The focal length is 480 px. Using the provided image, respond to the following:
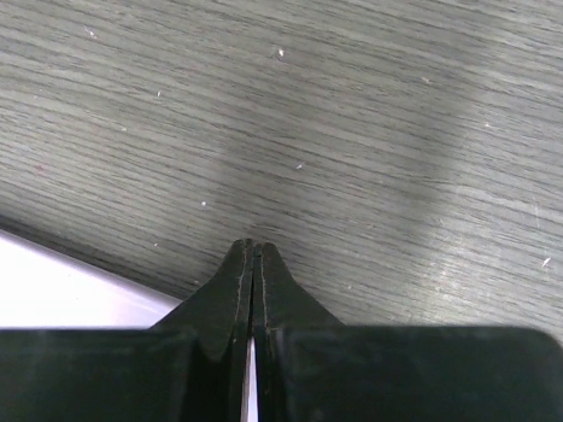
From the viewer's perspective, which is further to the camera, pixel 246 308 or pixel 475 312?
pixel 475 312

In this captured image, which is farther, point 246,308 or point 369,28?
point 369,28

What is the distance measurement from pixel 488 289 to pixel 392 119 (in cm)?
6.0

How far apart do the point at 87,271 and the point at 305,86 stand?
93 mm

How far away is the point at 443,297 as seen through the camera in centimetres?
15.0

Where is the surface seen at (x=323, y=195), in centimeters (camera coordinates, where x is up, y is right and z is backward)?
(0.5, 1.3, -14.8)

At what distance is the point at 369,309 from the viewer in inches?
5.97

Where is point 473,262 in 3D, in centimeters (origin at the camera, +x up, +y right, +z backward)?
(-1.6, 5.9, -14.8)

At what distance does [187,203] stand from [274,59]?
0.172 ft

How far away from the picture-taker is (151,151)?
15.0 cm

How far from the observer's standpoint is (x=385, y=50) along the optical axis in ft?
0.47

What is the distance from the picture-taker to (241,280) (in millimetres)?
109

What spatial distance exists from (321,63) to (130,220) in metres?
0.08

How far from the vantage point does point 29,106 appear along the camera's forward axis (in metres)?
0.15

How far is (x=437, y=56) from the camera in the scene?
14.1cm

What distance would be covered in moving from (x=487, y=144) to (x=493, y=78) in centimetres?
1.9

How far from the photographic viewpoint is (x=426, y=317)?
15.1cm

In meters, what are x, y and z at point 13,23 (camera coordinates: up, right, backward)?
(0.061, -0.087, -0.147)

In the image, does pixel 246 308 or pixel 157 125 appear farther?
pixel 157 125

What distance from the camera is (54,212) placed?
154 millimetres

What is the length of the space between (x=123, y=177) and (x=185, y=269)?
0.118 ft
